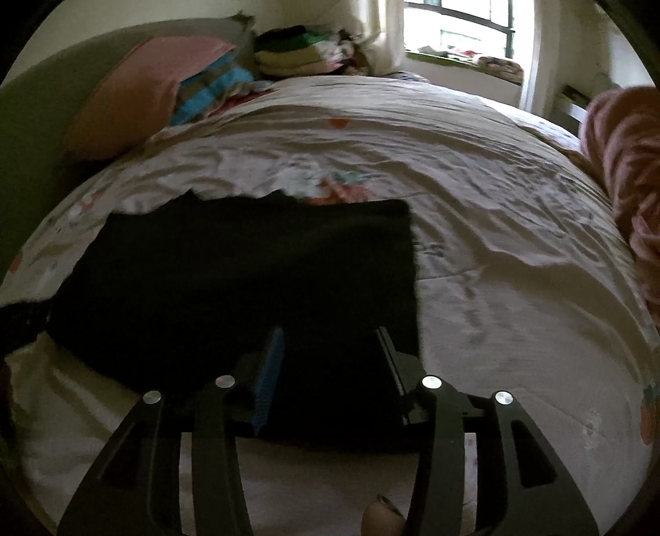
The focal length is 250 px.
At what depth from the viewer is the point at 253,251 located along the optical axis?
0.212 metres

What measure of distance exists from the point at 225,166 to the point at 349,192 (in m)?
0.223

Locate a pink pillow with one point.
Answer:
[140,91]

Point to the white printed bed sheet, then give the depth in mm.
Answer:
(516, 330), 159 mm

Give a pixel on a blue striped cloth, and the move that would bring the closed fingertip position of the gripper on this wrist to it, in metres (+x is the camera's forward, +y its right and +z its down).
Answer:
(210,91), offset (0.447, -0.367, -0.594)

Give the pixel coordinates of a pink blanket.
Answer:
(627, 165)

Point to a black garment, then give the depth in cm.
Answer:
[248, 280], 18.6 cm

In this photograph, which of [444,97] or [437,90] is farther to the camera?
[437,90]

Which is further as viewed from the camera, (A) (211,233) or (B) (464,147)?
(B) (464,147)

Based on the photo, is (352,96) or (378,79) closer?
(352,96)

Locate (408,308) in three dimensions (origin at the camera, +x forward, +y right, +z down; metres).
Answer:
(0.162, 0.053, 0.025)

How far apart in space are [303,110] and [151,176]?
1.220 ft

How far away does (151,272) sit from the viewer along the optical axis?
20.1cm

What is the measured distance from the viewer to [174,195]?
1.059 feet

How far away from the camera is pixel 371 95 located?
75.8cm

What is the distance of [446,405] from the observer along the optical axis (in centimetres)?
6.3

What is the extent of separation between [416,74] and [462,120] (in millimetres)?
1822

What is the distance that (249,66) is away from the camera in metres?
1.166

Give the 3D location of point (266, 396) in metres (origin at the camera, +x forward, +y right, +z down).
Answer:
(0.078, -0.021, 0.043)

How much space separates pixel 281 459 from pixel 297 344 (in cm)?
7.3

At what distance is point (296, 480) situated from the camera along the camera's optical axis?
0.337 feet

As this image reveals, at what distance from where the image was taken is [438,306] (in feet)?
0.613
